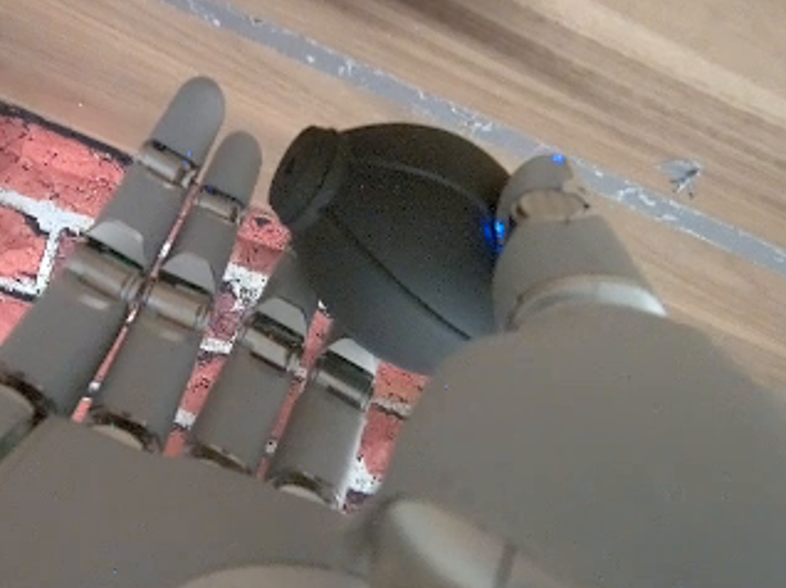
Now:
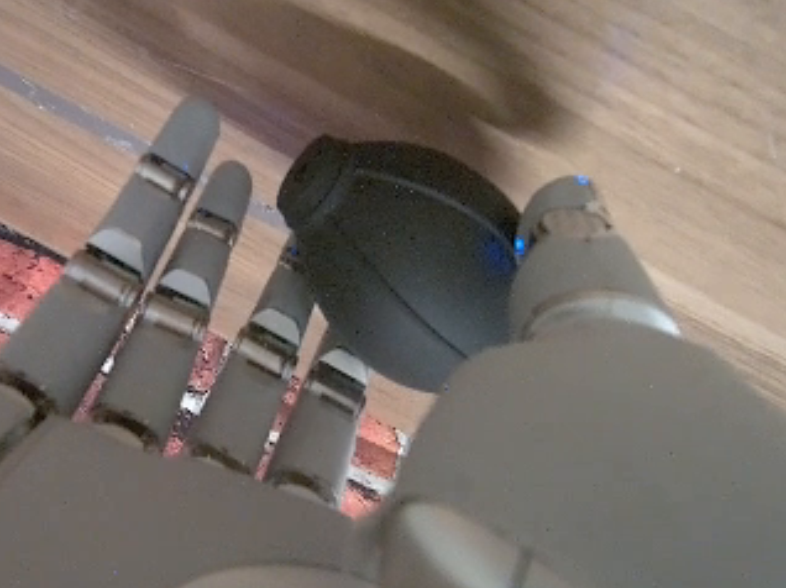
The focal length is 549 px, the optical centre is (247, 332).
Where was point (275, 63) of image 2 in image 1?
out of view
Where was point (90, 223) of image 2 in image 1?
[75, 75]
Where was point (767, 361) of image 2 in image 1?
[752, 121]
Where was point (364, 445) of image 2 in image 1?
hidden
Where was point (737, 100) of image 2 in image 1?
out of view
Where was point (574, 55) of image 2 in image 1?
out of view
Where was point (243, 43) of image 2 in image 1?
out of view
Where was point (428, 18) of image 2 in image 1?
out of view
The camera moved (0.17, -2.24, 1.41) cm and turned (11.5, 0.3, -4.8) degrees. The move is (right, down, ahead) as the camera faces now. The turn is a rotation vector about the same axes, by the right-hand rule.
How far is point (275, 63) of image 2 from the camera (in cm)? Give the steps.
Match in image 1: out of view, so can't triangulate
Depth ≈ 16.3 cm
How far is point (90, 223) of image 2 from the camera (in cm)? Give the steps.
Match in image 1: (75, 75)
Lens distortion: small, but non-square pixels can throw off triangulation
Depth ≈ 37.4 cm
